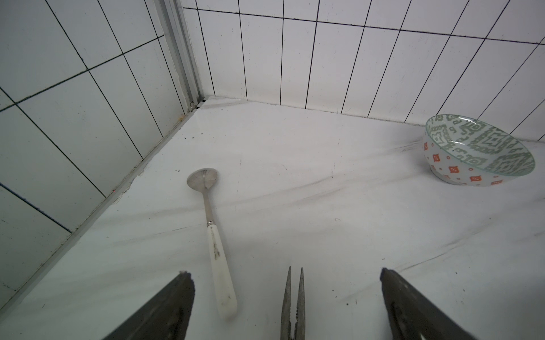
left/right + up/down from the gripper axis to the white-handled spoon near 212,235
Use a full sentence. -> The in-plane displacement from the gripper axis to the white-handled spoon near 212,235 amounts to 72 mm to the left and 58 mm down.
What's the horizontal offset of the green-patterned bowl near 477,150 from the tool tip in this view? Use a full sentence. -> The horizontal offset in the image from the tool tip to the green-patterned bowl near 477,150 is 290 mm to the right.
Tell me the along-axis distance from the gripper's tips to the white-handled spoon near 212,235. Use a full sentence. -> The remaining forward travel before the fingers are even with the white-handled spoon near 212,235 is 86 mm.
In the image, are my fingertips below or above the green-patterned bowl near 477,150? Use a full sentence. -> The fingertips appear below the green-patterned bowl near 477,150 in the image.
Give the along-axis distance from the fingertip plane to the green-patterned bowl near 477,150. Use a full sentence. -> To be level with the green-patterned bowl near 477,150, the gripper must still advance 203 mm.
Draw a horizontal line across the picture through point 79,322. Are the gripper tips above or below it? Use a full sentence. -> In the picture, the gripper tips are above point 79,322.
